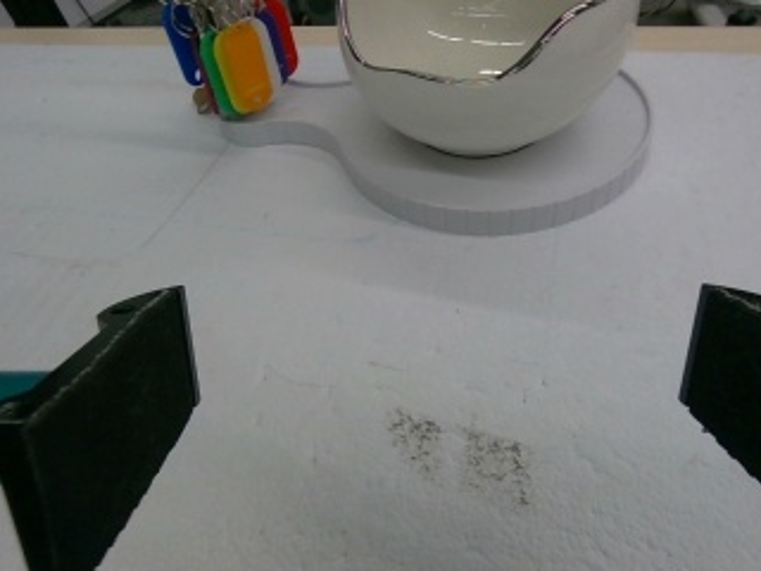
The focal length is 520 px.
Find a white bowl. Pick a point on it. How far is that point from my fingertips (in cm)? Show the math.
Where the fingertips would meet: at (423, 315), depth ≈ 11.2 cm
White bowl: at (488, 82), depth ≈ 19.9 cm
Ahead = object depth - fingertip depth = 19.9 - 11.2 = 8.7 cm
Right of the fingertips ≈ 3.2 cm
Down from the fingertips ≈ -8.5 cm
Distance = √(ahead² + right² + down²) = √(8.7² + 3.2² + (-8.5)²) = 12.6 cm
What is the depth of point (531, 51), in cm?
19.5
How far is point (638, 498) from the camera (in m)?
0.16
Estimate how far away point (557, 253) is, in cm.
23.0
